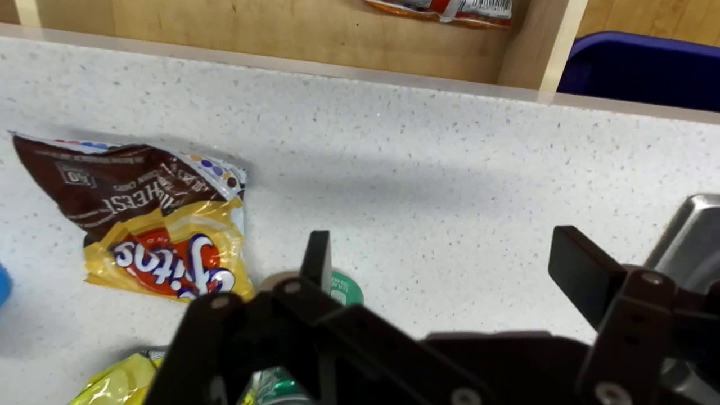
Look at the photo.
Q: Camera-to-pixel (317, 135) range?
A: Around 241 mm
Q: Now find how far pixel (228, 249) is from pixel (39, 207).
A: Around 129 mm
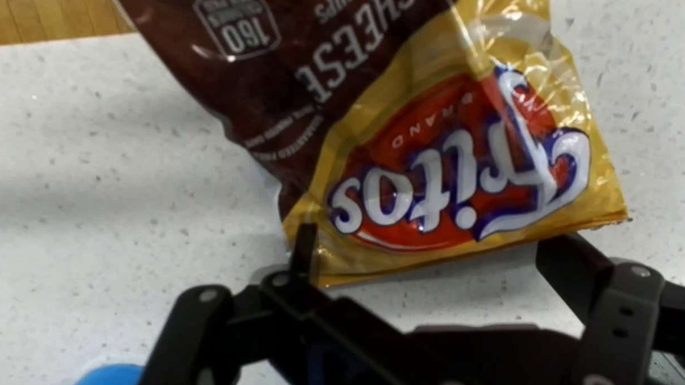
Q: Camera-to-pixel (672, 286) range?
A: Around 112 mm
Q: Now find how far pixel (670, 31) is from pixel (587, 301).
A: Around 91 mm
